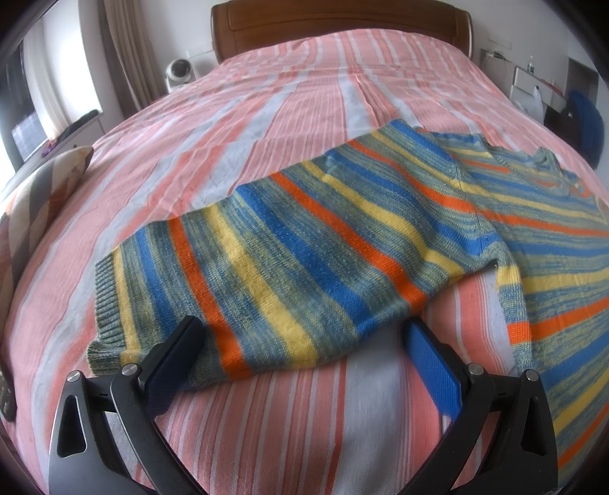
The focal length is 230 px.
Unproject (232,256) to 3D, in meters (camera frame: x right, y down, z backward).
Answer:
(-0.038, 0.001, -0.123)

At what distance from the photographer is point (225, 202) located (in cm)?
15.5

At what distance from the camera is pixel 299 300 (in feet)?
0.34

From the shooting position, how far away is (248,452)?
0.07 meters

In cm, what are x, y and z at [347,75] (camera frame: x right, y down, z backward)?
(11.7, -47.3, -49.1)

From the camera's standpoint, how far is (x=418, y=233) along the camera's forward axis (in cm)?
12.2

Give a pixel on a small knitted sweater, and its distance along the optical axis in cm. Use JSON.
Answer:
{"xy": [312, 243], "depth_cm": 12.4}

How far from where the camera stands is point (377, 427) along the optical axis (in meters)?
0.07

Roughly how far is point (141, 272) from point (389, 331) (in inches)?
5.56

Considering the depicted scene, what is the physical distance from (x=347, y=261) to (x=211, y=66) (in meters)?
2.14

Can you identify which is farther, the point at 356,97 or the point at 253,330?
the point at 356,97

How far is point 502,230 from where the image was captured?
111 millimetres

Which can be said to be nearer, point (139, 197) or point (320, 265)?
point (320, 265)

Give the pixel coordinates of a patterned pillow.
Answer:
(41,198)

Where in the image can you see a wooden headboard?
(342, 23)

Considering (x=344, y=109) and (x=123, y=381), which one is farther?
(x=344, y=109)

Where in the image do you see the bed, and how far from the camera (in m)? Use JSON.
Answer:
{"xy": [266, 99], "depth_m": 0.344}

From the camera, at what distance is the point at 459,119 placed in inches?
11.21

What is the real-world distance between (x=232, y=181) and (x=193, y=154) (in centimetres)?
9.4

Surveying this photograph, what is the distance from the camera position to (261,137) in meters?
0.23

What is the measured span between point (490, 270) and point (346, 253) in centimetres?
8.8
